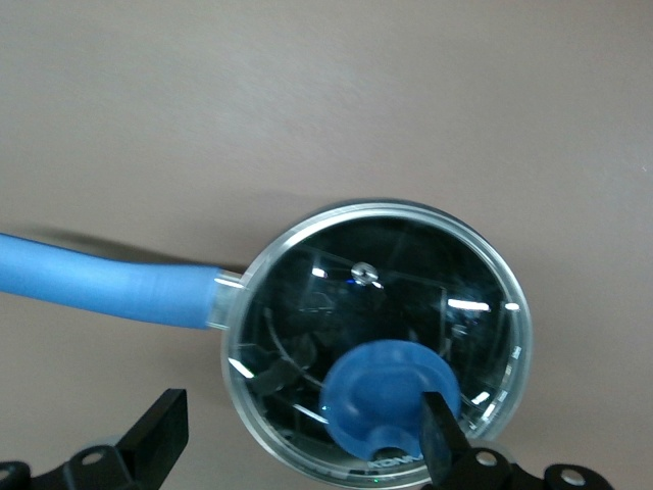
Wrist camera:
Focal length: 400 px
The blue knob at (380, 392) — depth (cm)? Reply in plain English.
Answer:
The image puts the blue knob at (380, 392) at a depth of 17.7 centimetres.
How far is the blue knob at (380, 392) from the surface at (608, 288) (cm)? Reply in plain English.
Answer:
Straight-line distance, the blue knob at (380, 392) to the surface at (608, 288): 24.3 centimetres.
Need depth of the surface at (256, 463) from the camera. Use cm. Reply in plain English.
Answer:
The scene depth at the surface at (256, 463) is 32.9 centimetres.
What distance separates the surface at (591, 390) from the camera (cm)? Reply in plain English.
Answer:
The surface at (591, 390) lies at roughly 32.8 centimetres from the camera.
